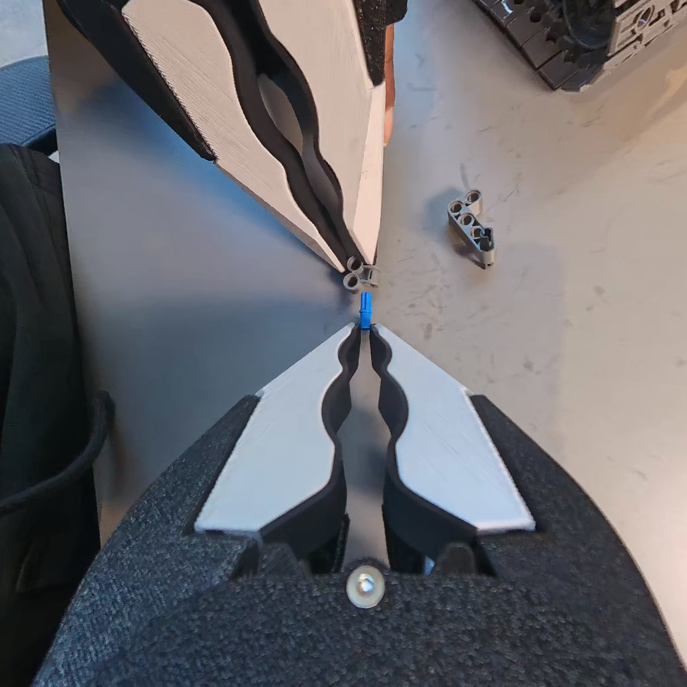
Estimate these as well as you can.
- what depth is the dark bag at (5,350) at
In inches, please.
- 6.6 inches
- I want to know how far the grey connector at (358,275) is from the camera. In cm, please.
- 15.5 centimetres
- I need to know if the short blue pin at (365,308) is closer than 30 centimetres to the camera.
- yes
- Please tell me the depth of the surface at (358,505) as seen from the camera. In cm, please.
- 14.9 centimetres
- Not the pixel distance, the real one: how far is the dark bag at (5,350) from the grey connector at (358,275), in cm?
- 16.0 centimetres
